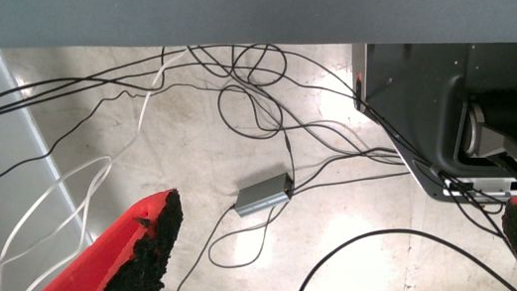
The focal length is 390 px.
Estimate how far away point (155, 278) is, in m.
0.082
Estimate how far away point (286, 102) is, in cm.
131.5
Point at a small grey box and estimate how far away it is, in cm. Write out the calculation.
Pixel: (274, 192)
Opposite edges: (235, 205), (292, 184)
Size in the image = sqrt((292 - 235)^2 + (205 - 184)^2) = 61 px
Actual size ≈ 22.8 cm
Depth = focal length * actual size / size in the image = 390 * 22.8 / 61 = 145.8 cm
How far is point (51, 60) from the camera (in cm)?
129.3
